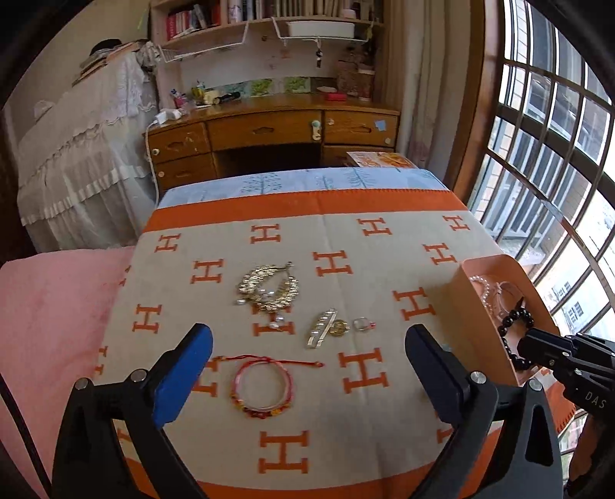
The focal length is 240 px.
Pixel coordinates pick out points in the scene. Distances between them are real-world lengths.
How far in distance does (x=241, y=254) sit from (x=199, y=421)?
0.231 m

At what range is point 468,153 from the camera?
0.671 meters

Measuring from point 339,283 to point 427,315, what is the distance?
12.0 cm

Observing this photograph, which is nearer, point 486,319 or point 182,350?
point 182,350

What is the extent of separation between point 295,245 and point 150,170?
3.767 feet

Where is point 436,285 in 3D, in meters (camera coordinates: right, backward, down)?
(0.179, -0.287, 0.034)

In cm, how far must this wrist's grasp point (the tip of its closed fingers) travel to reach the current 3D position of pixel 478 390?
9.6

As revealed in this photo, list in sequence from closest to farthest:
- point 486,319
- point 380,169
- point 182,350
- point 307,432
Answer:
point 182,350, point 307,432, point 486,319, point 380,169

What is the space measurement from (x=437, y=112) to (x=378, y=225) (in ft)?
2.679

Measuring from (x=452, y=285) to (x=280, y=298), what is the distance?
226 mm

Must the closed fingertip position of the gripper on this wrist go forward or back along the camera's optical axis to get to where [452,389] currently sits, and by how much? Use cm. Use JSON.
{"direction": "back", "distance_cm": 7.0}

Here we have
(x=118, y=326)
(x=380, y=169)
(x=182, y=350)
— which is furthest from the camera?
(x=380, y=169)

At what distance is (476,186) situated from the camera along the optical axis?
75.4 centimetres

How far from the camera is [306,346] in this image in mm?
239

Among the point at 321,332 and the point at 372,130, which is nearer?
the point at 321,332

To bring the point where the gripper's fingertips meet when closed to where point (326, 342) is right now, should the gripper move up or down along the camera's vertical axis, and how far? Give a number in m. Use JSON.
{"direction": "down", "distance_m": 0.053}

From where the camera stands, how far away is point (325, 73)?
3.537 ft

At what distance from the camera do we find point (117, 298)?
0.276 m

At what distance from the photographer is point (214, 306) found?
0.273 meters

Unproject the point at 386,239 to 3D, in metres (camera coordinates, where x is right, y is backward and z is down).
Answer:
(0.124, -0.349, -0.033)

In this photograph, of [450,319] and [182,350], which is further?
[450,319]

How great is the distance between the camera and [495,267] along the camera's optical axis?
0.279 metres

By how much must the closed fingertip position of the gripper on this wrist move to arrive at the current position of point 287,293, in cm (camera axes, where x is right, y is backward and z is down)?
(-2.2, -15.4, 0.5)

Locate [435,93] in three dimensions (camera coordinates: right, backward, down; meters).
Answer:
(0.536, -0.689, -0.694)

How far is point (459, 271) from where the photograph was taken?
9.99 inches

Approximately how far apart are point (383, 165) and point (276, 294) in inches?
27.00

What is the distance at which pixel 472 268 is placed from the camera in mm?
270
